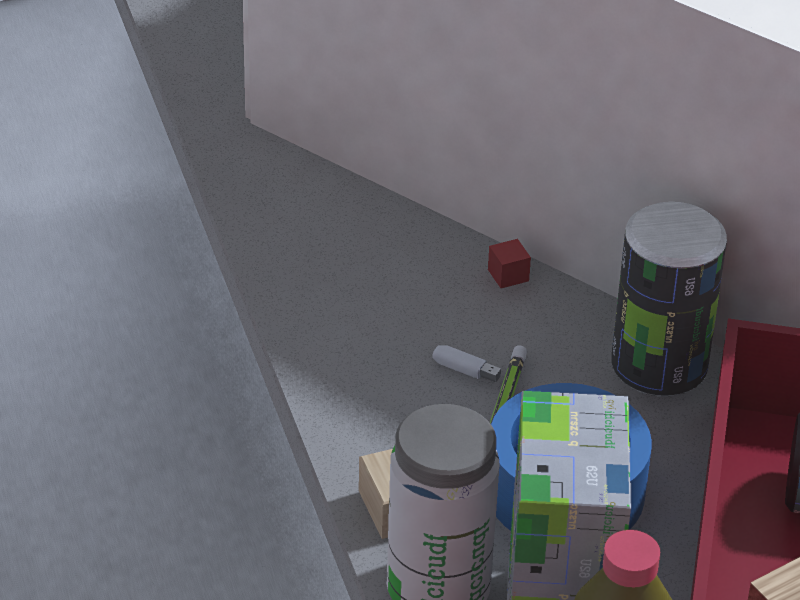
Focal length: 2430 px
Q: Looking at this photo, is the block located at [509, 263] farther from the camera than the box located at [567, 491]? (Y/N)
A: Y
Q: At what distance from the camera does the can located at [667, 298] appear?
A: Roughly 158 cm
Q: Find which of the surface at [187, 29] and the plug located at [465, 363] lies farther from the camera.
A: The surface at [187, 29]
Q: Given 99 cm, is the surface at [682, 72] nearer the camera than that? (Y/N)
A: N
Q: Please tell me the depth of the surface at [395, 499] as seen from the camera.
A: Roughly 143 cm
